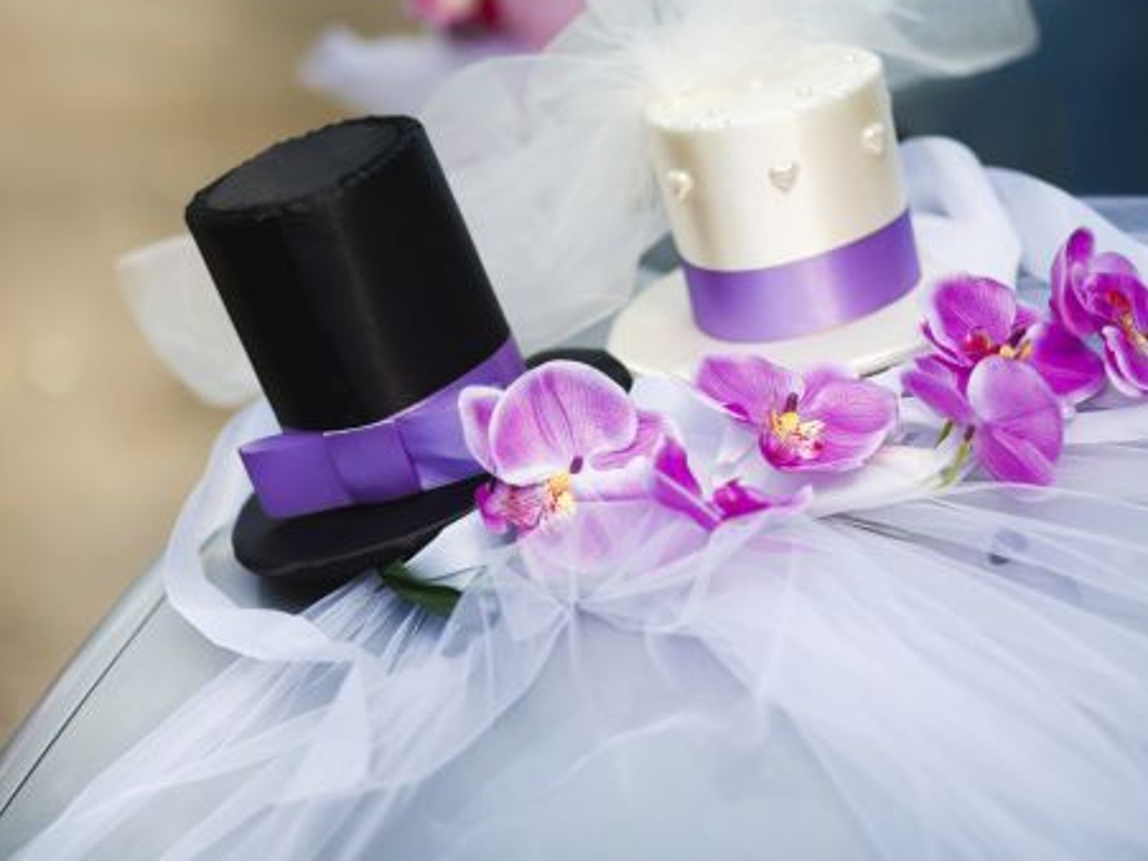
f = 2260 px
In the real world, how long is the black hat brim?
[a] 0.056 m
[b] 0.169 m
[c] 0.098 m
[b]
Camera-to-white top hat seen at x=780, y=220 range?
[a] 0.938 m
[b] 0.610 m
[a]
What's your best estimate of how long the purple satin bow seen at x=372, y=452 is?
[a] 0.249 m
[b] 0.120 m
[b]
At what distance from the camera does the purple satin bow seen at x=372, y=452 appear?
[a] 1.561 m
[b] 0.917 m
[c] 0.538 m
[b]
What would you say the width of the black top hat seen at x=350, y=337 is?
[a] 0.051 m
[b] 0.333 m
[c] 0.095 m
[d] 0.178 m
[d]
